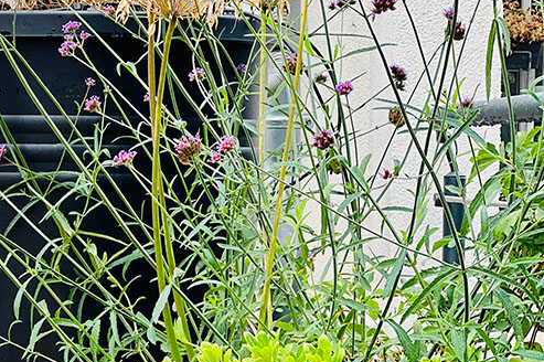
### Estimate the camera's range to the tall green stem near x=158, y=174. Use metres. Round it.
approximately 2.1 m

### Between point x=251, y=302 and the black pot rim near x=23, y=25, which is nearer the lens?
point x=251, y=302

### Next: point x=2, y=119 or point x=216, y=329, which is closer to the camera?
point x=216, y=329

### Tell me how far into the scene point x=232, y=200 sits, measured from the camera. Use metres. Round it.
approximately 2.3 m

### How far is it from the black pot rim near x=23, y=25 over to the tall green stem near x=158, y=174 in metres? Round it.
approximately 0.7 m

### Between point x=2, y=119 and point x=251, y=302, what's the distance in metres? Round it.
approximately 0.7 m

